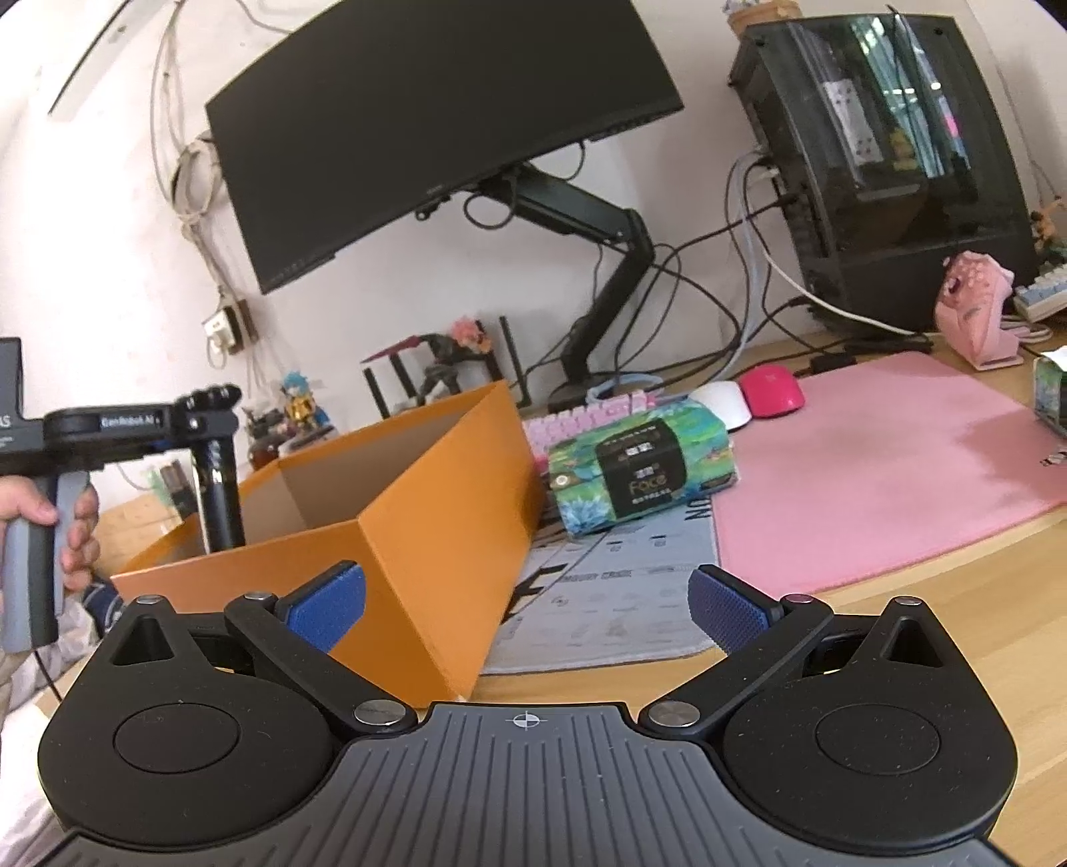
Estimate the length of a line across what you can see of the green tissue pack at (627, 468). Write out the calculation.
True size ≈ 12.8 cm
Edges: (553, 493), (728, 435)
Size in pixels = √((728 − 553)² + (493 − 435)²) = 184 px
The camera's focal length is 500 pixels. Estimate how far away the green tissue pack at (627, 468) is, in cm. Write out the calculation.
Distance from the camera = focal length × true size ÷ size in pixels = 500 × 12.8 ÷ 184 = 34.8 cm
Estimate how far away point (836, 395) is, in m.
0.42
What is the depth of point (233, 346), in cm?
91.6
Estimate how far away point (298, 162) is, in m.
0.52
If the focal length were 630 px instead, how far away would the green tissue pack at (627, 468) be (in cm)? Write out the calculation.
Distance from the camera = focal length × true size ÷ size in pixels = 630 × 12.8 ÷ 184 = 43.8 cm
